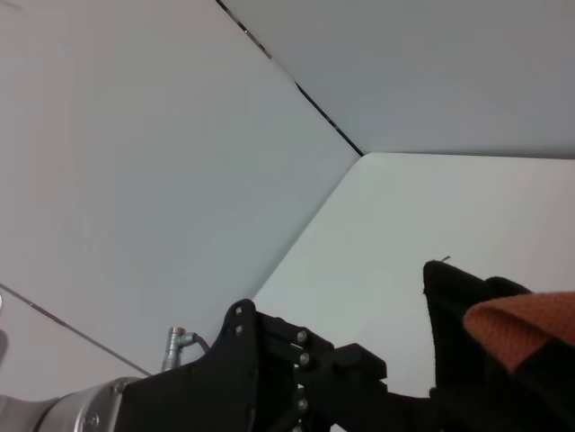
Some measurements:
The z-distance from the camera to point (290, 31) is 630 mm.
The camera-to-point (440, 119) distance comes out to 587 mm.
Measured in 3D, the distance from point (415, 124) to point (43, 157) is 420 mm.
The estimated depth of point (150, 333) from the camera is 697 mm.
